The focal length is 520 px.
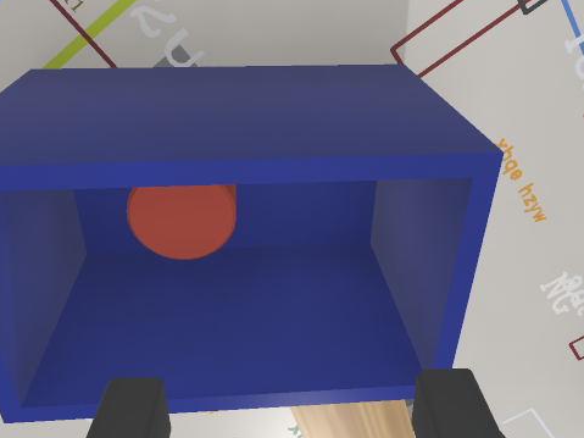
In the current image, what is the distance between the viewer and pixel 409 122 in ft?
0.465

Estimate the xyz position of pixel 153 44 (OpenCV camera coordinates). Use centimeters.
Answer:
(-4.9, -6.2, 18.5)

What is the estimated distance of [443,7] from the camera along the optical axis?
7.43 inches

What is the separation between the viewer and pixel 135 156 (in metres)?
0.119

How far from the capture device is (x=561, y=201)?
23.6 centimetres

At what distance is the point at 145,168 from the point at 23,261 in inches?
2.67

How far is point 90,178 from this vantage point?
118mm

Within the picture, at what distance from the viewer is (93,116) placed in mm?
143

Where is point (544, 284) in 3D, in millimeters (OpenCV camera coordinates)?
(124, 32, 260)

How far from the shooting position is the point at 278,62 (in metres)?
0.193

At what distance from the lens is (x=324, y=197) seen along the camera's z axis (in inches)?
8.63
